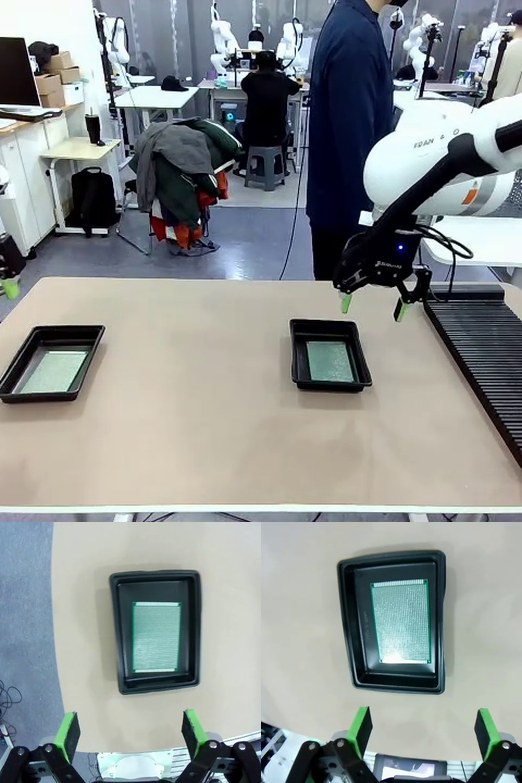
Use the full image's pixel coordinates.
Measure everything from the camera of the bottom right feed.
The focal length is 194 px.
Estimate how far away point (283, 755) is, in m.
0.538
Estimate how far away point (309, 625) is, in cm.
29.5
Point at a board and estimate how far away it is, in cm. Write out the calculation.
Position in the image: (402, 621)
Edges: (399, 580), (403, 663)
Span in pixels = √((403 - 399)² + (663 - 580)²) = 83 px
Actual span ≈ 12.0 cm
Distance from the camera = focal length × actual span / span in pixels = 194 × 12.0 / 83 = 28.0 cm
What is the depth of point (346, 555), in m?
0.240
